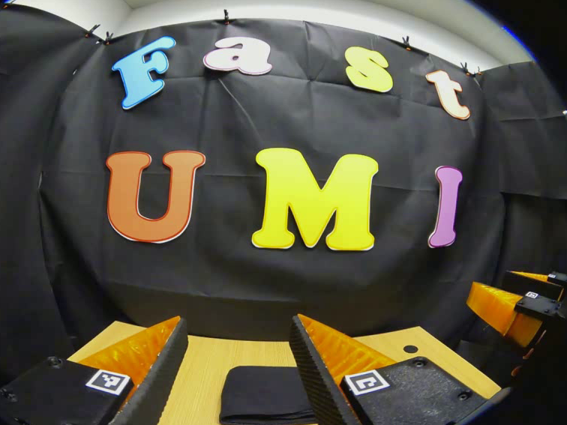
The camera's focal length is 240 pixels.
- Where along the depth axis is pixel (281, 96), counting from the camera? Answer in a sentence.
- The distance from the camera to pixel (281, 96) is 0.622 m.
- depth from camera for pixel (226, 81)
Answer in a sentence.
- Along the camera's viewing axis, pixel (226, 81) is 0.603 m out.
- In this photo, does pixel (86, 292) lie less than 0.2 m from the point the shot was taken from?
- No.
